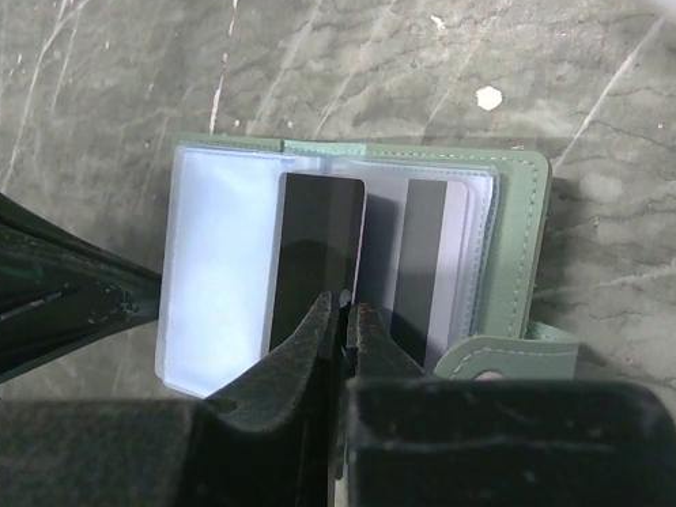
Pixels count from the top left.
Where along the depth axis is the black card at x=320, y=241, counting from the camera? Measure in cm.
~15.8cm

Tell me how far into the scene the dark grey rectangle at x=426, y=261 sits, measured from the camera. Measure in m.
~0.141m

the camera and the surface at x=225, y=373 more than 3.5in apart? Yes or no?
yes

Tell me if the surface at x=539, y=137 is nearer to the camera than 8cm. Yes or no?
no

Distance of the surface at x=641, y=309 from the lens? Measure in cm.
~12.3cm

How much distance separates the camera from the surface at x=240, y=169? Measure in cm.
~19.3cm

